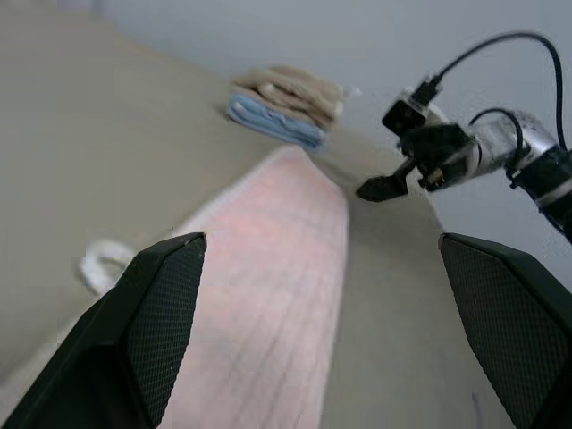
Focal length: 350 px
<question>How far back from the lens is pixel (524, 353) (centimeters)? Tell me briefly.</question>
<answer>That's 6.7 centimeters.</answer>
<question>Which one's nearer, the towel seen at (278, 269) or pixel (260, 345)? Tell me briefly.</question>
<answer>Pixel (260, 345), I think.</answer>
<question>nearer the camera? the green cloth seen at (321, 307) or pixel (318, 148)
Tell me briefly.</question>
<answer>I can't find the green cloth in this picture.</answer>
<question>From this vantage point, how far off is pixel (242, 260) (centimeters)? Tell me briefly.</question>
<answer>About 24.5 centimeters from the camera.</answer>
